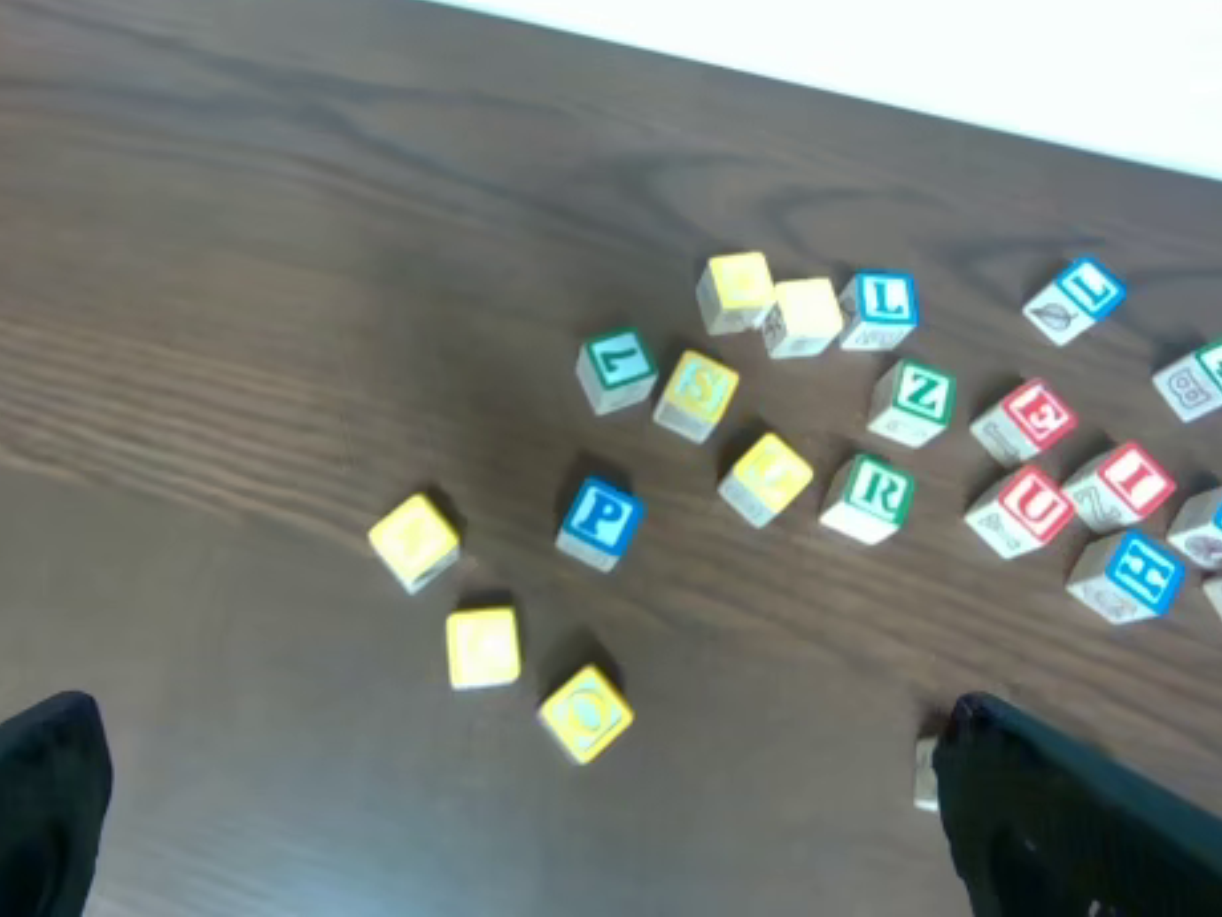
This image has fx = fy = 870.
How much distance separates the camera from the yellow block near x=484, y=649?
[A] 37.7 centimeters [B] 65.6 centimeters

A

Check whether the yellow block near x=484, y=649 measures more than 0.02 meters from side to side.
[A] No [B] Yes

B

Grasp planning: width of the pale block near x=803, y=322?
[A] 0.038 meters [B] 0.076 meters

A

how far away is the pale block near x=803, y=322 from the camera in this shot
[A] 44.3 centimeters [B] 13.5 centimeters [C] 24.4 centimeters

A

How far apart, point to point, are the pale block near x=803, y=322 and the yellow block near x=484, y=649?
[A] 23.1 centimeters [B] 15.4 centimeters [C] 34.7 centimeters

A

